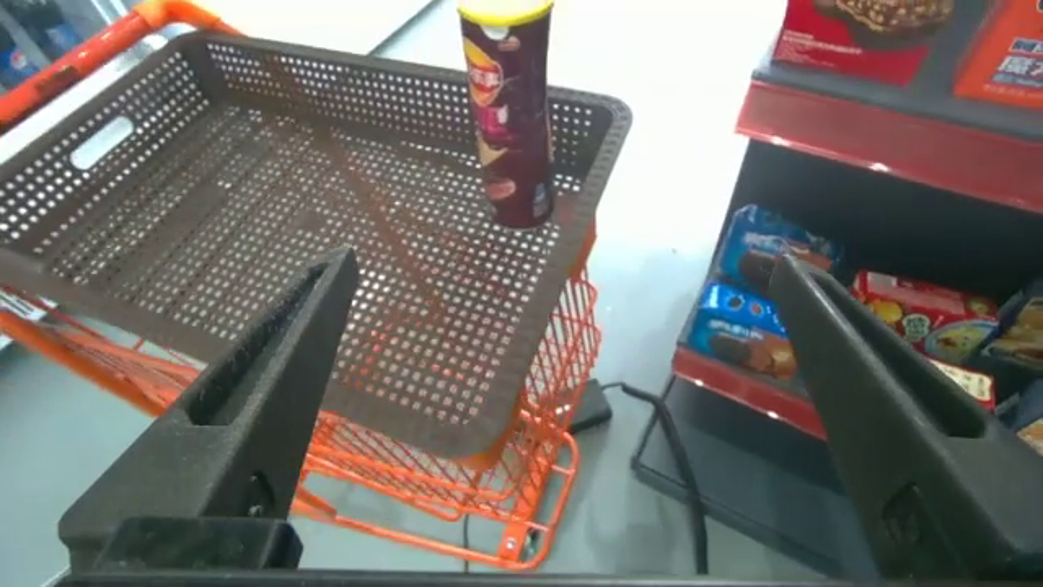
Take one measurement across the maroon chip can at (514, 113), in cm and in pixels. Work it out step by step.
Physical size ≈ 5.4 cm
Edge pixels: (472, 114), (547, 113)
Apparent size = √((547 - 472)² + (114 - 113)²) = 75 px
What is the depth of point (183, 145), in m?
0.59
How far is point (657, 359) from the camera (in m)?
1.19
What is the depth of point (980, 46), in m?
0.34
